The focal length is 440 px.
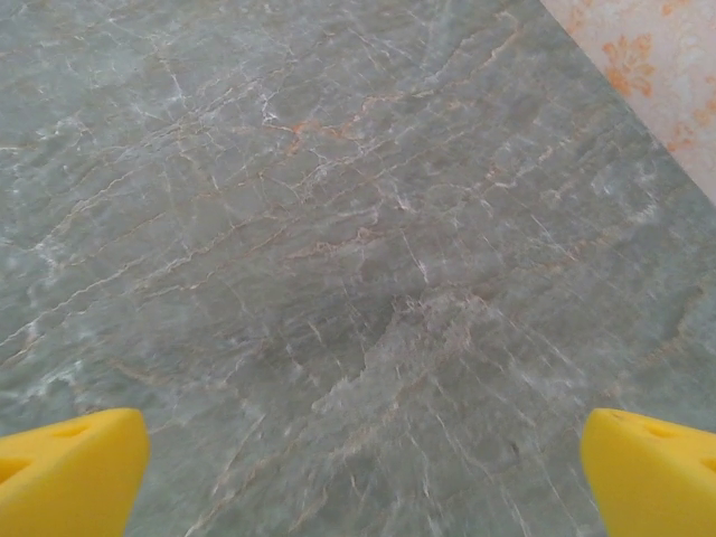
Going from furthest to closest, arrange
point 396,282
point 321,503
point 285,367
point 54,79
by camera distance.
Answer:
point 54,79 > point 396,282 > point 285,367 > point 321,503

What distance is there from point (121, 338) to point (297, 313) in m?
0.082

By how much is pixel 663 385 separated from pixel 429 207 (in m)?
0.140

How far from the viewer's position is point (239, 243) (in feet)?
0.745

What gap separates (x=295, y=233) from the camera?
9.08 inches

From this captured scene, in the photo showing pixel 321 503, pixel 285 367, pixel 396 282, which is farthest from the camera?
pixel 396 282

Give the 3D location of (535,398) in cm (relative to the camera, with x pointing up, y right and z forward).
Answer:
(-6.0, 7.7, 19.4)

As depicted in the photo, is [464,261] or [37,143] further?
[37,143]

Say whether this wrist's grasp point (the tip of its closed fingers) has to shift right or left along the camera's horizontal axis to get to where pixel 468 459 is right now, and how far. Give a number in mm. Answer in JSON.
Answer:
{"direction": "right", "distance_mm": 44}

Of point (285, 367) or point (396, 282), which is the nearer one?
point (285, 367)

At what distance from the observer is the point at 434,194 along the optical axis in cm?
24.4

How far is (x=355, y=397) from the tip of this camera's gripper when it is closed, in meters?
0.103

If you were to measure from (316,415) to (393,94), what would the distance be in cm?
19.9

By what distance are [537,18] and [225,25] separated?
0.739 ft

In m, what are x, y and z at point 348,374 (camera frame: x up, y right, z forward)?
(-0.049, -0.006, 0.198)

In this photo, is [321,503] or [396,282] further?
[396,282]

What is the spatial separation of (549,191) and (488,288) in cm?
7.4

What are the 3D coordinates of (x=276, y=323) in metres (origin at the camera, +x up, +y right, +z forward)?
(-0.028, -0.041, 0.208)

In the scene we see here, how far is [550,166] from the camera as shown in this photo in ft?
0.834

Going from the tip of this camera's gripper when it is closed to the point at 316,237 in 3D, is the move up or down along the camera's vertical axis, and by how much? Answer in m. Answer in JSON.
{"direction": "up", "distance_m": 0.049}

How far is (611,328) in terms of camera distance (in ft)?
0.689

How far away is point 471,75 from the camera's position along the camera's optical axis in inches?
11.32

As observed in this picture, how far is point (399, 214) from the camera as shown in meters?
0.237

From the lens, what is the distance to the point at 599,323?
0.211 m

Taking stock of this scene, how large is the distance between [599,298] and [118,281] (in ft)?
0.787

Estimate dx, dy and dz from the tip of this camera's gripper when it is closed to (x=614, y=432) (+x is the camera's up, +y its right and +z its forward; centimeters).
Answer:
(0.3, 4.7, -1.1)

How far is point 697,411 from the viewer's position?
193 millimetres
